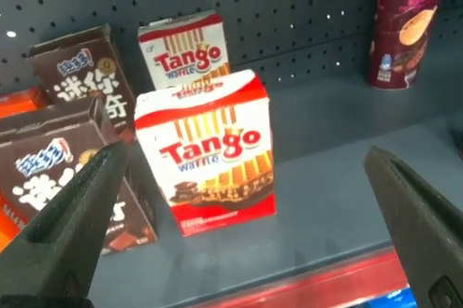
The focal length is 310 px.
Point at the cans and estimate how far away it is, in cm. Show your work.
Location: (399, 42)
Endpoints: (373, 39), (426, 46)
Span in the image = sqrt((426 - 373)^2 + (46 - 39)^2) = 53 px
True span ≈ 6.7 cm
Distance from the camera = focal length * true span / span in the image = 310 * 6.7 / 53 = 39.2 cm
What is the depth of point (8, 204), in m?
0.261
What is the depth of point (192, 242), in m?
0.303
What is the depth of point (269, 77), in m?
0.457
